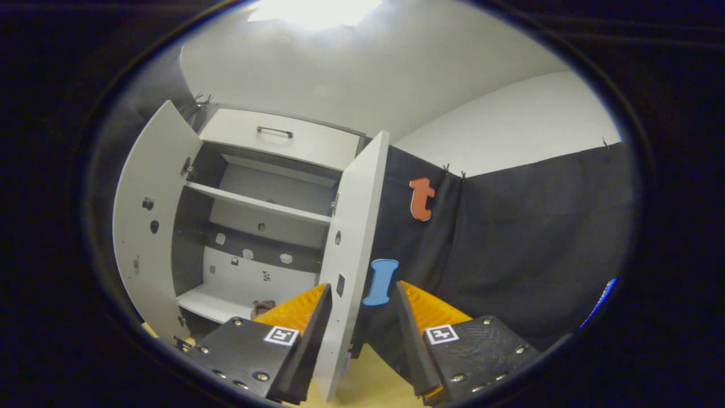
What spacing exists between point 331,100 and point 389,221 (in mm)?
2268

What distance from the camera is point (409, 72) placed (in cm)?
151.9

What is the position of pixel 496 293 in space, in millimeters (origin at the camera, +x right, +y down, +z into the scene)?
(641, 460, 604)

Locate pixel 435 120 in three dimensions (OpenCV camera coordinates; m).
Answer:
(1.100, -1.475, 2.293)

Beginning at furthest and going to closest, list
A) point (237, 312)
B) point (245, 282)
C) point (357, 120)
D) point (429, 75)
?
point (357, 120)
point (429, 75)
point (245, 282)
point (237, 312)

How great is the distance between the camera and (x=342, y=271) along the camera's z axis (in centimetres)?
28.2

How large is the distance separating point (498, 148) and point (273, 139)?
169.3cm

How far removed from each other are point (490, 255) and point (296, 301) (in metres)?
0.975

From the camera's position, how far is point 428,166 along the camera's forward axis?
1.104m

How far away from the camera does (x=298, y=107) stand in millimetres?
2291

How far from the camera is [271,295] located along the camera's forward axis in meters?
0.630

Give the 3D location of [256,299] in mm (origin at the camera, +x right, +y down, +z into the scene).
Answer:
(-452, 448, 601)

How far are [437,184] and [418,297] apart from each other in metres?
1.092

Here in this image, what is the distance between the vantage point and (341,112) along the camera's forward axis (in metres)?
2.423

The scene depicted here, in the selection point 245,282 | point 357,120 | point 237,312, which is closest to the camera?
point 237,312

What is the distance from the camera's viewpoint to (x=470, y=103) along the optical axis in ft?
5.615

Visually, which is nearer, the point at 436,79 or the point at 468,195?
the point at 468,195

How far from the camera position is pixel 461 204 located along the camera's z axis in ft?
3.508

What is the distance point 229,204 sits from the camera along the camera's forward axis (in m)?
0.646

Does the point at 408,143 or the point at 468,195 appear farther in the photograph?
the point at 408,143

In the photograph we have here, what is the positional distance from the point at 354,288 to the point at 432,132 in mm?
2613

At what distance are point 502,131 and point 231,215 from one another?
213.8cm

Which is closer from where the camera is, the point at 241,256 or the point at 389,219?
the point at 241,256
